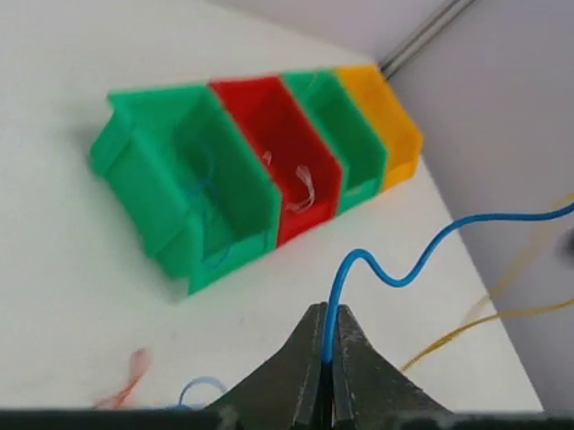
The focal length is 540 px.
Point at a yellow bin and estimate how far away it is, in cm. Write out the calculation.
Location: (365, 85)
Edge pixels: (364, 66), (408, 177)
Size in the image = √((408 − 364)² + (177 − 66)²) = 119 px
Physical size ≈ 18.0 cm
Depth = focal length × physical size / size in the image = 540 × 18.0 / 119 = 81.7 cm
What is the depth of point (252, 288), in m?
0.57
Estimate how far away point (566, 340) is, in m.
0.87
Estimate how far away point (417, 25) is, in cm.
98.9
